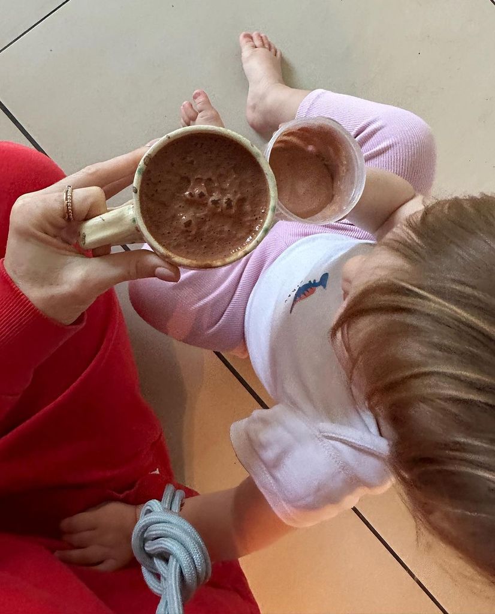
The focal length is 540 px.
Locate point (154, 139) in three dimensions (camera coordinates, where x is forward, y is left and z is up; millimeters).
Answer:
(841, 145, 261)

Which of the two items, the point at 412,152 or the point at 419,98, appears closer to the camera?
the point at 412,152

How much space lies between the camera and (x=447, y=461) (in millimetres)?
412

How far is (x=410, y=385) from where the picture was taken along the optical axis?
1.41 feet

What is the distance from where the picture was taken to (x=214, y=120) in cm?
82

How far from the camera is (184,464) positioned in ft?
2.78

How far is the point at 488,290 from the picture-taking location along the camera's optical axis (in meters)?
0.41

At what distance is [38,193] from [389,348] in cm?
33

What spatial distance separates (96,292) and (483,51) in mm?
792

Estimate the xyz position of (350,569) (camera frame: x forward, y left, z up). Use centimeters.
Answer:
(84, -16, -41)

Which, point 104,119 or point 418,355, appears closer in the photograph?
point 418,355

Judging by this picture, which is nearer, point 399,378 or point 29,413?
point 399,378

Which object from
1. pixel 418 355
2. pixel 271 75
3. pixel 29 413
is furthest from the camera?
pixel 271 75

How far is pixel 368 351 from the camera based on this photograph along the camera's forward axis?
0.48 meters

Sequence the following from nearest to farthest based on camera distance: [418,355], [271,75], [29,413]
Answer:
1. [418,355]
2. [29,413]
3. [271,75]

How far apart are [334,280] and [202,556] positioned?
34 centimetres

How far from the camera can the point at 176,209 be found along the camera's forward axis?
42 cm

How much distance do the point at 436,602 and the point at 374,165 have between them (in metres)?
0.67

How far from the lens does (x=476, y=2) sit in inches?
35.6

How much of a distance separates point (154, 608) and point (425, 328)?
463mm

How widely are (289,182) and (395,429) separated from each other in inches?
11.6

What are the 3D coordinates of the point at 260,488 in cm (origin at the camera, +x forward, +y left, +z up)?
(62, -2, -21)

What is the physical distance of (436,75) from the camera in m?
0.89
